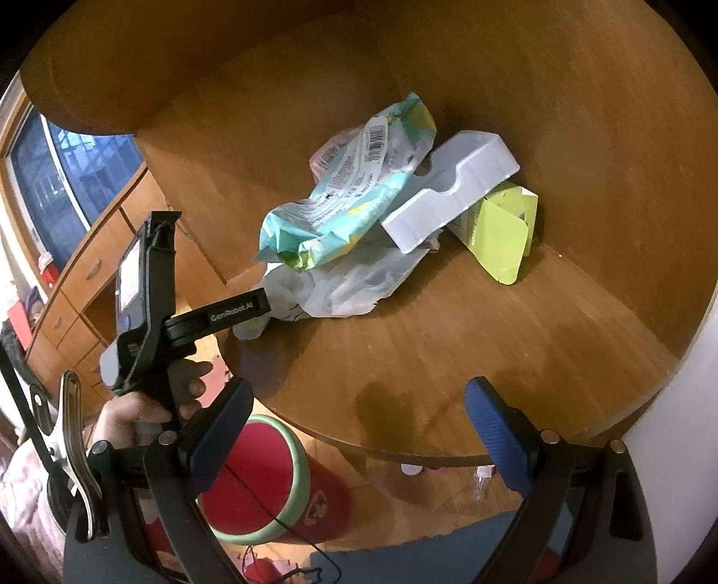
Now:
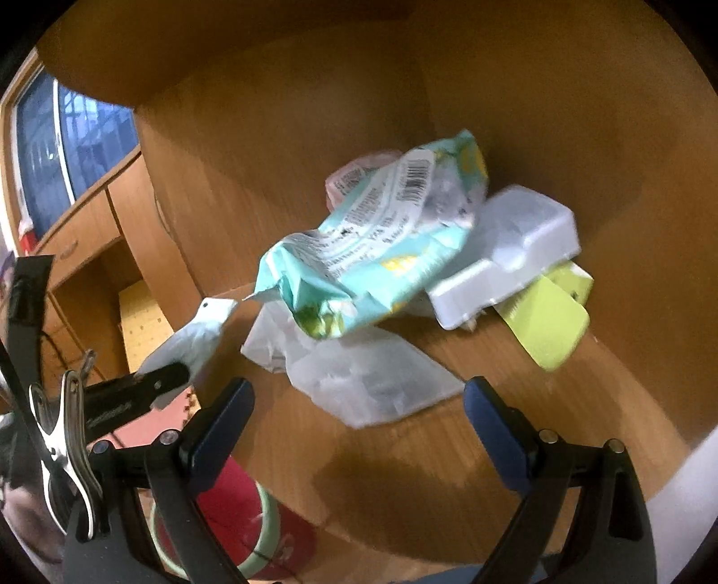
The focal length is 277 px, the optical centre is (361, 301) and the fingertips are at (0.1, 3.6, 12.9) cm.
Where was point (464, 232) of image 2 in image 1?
[405, 175]
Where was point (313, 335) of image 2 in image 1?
[295, 269]
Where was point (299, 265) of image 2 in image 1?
[282, 221]
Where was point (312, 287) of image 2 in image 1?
[290, 235]
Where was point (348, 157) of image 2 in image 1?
[328, 137]
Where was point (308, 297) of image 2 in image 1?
[289, 243]
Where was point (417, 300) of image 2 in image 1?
[378, 235]
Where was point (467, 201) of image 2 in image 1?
[414, 151]
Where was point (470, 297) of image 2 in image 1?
[421, 223]
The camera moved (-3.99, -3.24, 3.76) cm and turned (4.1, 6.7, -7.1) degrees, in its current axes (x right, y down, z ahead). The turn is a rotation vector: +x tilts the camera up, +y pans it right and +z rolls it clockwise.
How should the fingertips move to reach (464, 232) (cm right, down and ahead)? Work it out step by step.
Same point in image 1: (405, 175)
Lens distortion: small
Without the rotation = (405, 175) rotated by (-4.1, -6.7, 7.1) degrees = (385, 204)
Shift in x = 385 - 464 = -79 px
Pixels from centre = 385 - 361 = 24 px
Depth = (focal length × move right - pixels from centre × move ahead) / shift = (277 × (-3.99) - 24 × 3.76) / (-79) = (-1105.23 - 90.24) / (-79) = -1195.47 / (-79) = 15.1 cm
Right of the camera ≈ 6.1 cm
Down from the camera ≈ -4.0 cm
Offset = (right, down, depth) - fingertips = (6.1, -4.0, 15.1) - (0.1, 3.6, 12.9) = (6.0, -7.6, 2.2) cm
If I closed now, would that point be between the fingertips? no
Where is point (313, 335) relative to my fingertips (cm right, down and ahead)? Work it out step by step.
Same point in image 1: (295, 269)
Lens distortion: small
Without the rotation = (295, 269) rotated by (-4.1, -6.7, 7.1) degrees = (264, 278)
Shift in y = 278 - 335 = -57 px
Pixels from centre = 278 - 301 = -23 px
Depth = (focal length × move down - pixels from centre × move ahead) / shift = (277 × (-3.24) - (-23) × 3.76) / (-57) = (-897.48 - (-86.48)) / (-57) = -811 / (-57) = 14.2 cm
Right of the camera = (x - centre x) × depth / focal length = (313 - 361) × 14.2 / 277 = -2.5 cm
Down from the camera = (y - centre y) × depth / focal length = (335 - 301) × 14.2 / 277 = 1.7 cm
Offset = (right, down, depth) - fingertips = (-2.5, 1.7, 14.2) - (0.1, 3.6, 12.9) = (-2.6, -1.9, 1.3) cm
If I closed now, would that point be between the fingertips? no
